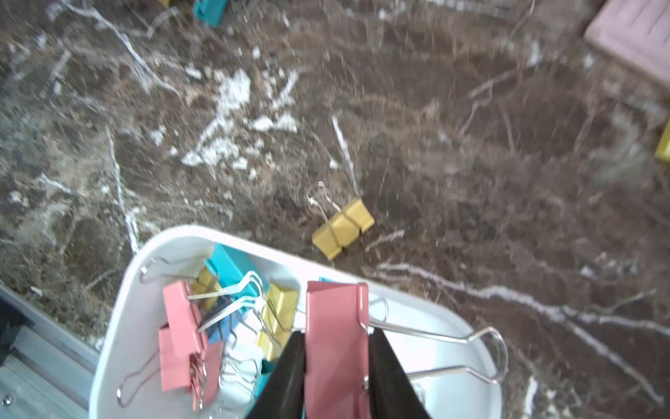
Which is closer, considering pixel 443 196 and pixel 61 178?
pixel 443 196

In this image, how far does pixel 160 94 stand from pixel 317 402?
0.963 feet

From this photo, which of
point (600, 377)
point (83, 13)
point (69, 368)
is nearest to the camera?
point (600, 377)

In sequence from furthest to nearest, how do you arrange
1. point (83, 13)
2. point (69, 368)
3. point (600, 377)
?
point (83, 13) > point (69, 368) > point (600, 377)

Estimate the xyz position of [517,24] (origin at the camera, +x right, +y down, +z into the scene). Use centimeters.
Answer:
(16.1, -15.3, 21.0)

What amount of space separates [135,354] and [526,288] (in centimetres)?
30.5

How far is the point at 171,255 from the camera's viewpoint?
0.555 feet

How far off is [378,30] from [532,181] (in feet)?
0.609

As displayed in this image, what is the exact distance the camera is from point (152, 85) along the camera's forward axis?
0.801ft

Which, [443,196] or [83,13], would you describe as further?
[83,13]

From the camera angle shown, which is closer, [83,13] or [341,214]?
[341,214]

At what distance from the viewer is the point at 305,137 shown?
222 mm

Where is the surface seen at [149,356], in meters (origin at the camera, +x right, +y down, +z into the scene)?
(-0.142, 0.105, 0.180)

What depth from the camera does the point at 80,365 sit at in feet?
0.752

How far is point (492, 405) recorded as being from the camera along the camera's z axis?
130 mm

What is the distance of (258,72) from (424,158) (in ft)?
0.581

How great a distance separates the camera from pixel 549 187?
19.7 cm

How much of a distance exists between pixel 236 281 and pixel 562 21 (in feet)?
1.117

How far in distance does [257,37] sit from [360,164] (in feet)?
0.524

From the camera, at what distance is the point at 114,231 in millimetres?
236

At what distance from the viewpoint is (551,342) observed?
7.41 inches

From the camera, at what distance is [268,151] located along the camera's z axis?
0.225 meters

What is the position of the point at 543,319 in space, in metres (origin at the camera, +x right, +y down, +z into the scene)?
(0.167, 0.082, 0.190)
